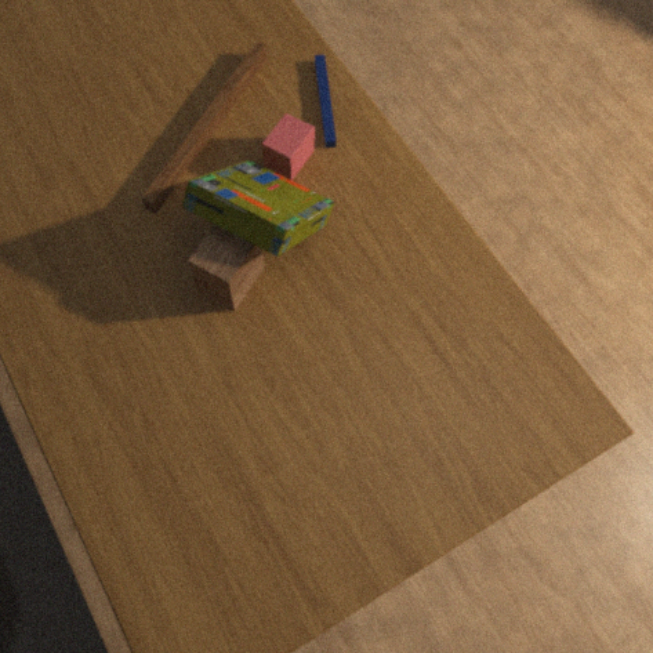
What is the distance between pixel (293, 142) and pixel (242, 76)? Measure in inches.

roughly 5.1 in

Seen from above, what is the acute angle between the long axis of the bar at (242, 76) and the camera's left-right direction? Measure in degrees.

roughly 63°

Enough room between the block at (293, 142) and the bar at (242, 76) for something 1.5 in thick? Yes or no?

yes

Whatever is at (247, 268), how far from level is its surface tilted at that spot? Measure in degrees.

roughly 89°

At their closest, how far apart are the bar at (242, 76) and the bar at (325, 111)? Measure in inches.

roughly 2.3 in

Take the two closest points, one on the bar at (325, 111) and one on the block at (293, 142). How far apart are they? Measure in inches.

roughly 0.5 in

